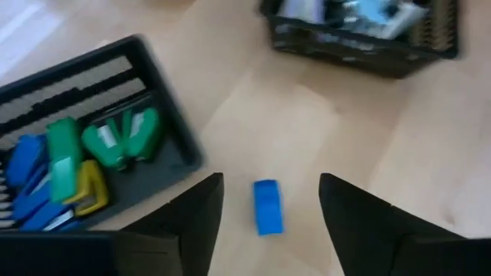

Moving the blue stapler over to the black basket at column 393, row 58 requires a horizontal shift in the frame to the right.
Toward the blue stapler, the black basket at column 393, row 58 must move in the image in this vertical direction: down.
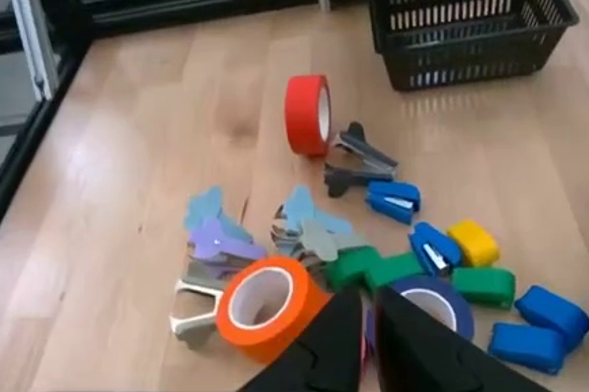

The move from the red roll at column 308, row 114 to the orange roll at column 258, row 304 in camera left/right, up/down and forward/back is 1 in left, 5 in down and 2 in back.
